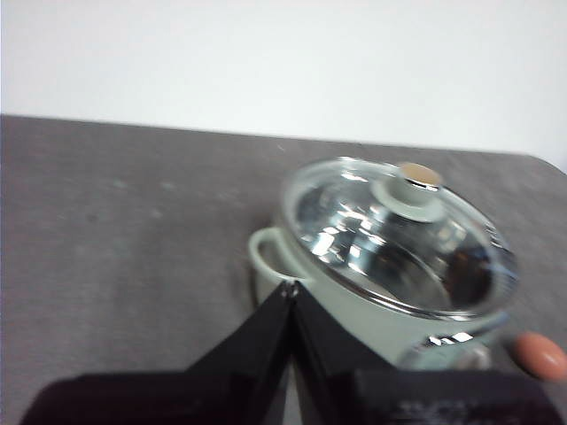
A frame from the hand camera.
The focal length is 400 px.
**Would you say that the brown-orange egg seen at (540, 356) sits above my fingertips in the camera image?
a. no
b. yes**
a.

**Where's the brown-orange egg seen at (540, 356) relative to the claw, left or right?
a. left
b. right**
b.

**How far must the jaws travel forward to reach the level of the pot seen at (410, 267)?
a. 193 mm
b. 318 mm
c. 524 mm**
b.

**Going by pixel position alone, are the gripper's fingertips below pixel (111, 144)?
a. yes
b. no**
a.

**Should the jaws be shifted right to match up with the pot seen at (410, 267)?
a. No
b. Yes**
b.

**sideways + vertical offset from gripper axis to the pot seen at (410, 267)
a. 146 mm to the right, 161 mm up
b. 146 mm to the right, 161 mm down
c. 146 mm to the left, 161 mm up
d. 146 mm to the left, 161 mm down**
b.

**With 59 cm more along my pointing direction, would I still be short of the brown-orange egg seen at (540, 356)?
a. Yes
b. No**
b.

